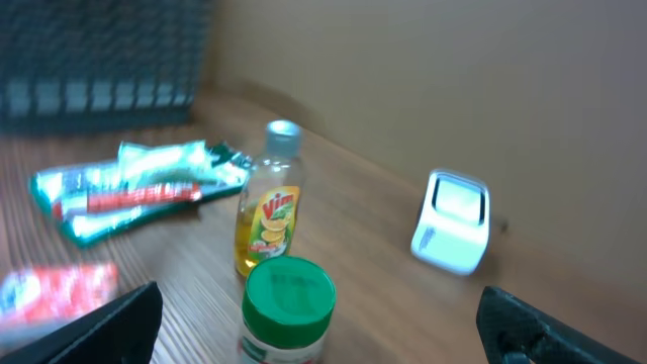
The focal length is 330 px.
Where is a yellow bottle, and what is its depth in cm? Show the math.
Location: (268, 205)
Endpoints: (240, 193), (297, 204)
Apparent span = √((297 - 240)² + (204 - 193)²) = 58 px
Real span ≈ 5.6 cm
Depth = focal length · real span / apparent span = 330 · 5.6 / 58 = 31.9 cm
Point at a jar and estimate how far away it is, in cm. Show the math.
Location: (290, 296)
Endpoints: (241, 307), (331, 316)
Apparent span = √((331 - 241)² + (316 - 307)²) = 90 px
Real span ≈ 6.1 cm
Depth = focal length · real span / apparent span = 330 · 6.1 / 90 = 22.4 cm
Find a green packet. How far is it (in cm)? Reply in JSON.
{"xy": [220, 171], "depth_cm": 51.5}
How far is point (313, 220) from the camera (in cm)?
47.5
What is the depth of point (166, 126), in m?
0.652
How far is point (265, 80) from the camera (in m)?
0.911
